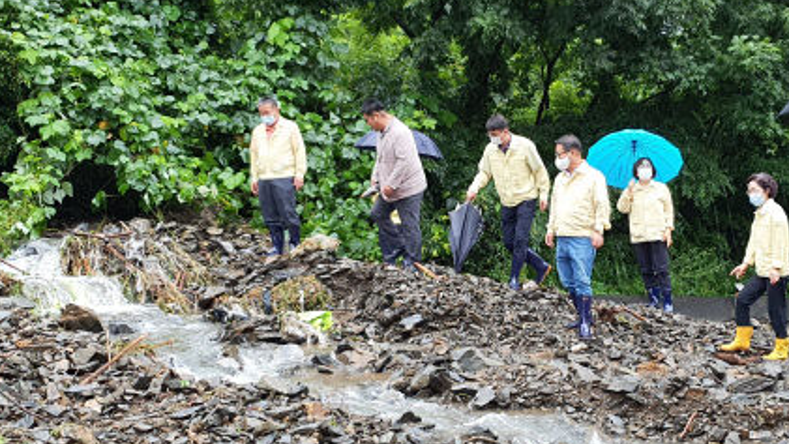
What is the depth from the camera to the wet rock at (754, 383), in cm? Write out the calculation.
Edge pixels: (727, 387), (775, 382)
True size across the line of sight: about 36.7 cm
Size in the image = sqrt((775 - 727)^2 + (387 - 382)^2) = 48 px
Focal length: about 970 px
Depth = focal length * true size / size in the image = 970 * 36.7 / 48 = 741.6 cm
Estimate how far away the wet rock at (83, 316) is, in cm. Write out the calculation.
Edge pixels: (58, 320), (102, 324)
True size across the line of sight: about 36.6 cm
Size in the image = sqrt((102 - 58)^2 + (324 - 320)^2) = 44 px
Depth = focal length * true size / size in the image = 970 * 36.6 / 44 = 806.9 cm
